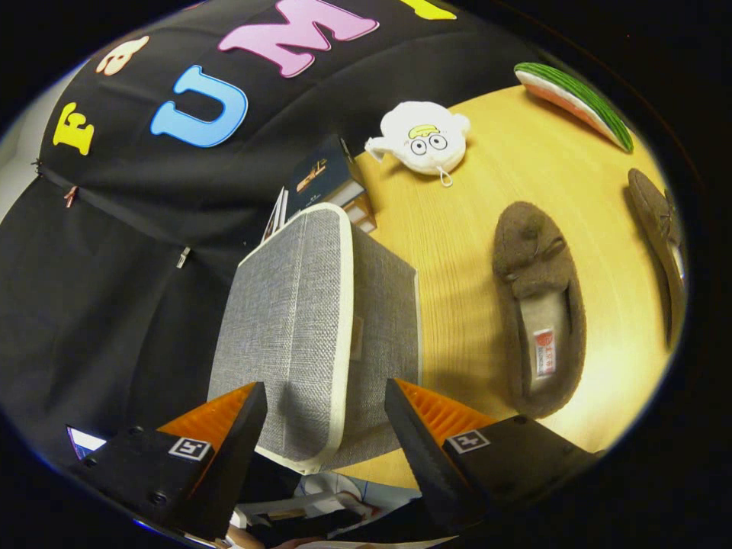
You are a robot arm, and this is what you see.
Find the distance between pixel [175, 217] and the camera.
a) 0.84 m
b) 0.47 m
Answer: a) 0.84 m
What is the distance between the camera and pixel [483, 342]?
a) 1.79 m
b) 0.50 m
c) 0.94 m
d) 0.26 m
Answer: d) 0.26 m
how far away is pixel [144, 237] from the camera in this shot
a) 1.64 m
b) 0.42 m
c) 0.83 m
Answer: c) 0.83 m
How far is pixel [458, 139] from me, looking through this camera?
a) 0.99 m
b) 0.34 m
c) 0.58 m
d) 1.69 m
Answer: b) 0.34 m
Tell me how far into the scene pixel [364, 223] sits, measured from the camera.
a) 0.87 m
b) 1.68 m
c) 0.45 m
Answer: c) 0.45 m
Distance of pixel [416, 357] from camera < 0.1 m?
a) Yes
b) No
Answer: b) No
